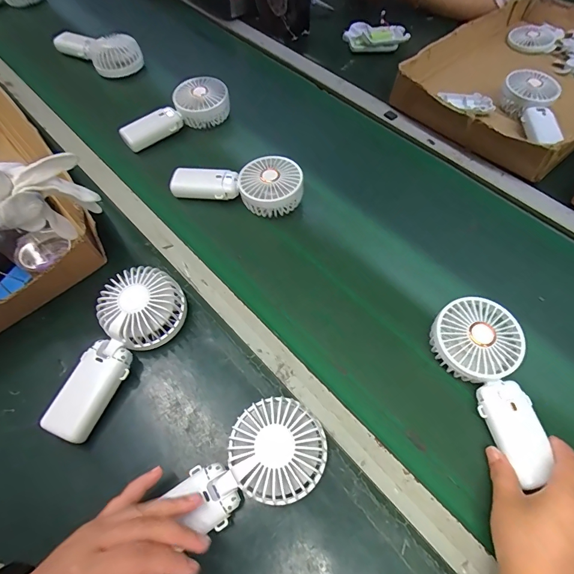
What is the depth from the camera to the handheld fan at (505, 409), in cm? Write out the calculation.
Edge pixels: (440, 310), (550, 476)
Real size across the line of sight ≈ 20.4 cm
Size in the image = √((550 − 440)² + (476 − 310)²) = 199 px
Focal length ≈ 370 px
Depth = focal length × real size ÷ size in the image = 370 × 20.4 ÷ 199 = 37.9 cm
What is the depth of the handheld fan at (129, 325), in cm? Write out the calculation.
Edge pixels: (170, 276), (40, 426)
Real size across the line of sight ≈ 20.4 cm
Size in the image = √((170 − 40)² + (426 − 276)²) = 198 px
Depth = focal length × real size ÷ size in the image = 370 × 20.4 ÷ 198 = 38.1 cm
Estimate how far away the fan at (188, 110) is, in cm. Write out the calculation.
Edge pixels: (118, 130), (229, 93)
Real size across the line of sight ≈ 19.0 cm
Size in the image = √((229 − 118)² + (130 − 93)²) = 117 px
Depth = focal length × real size ÷ size in the image = 370 × 19.0 ÷ 117 = 60.1 cm
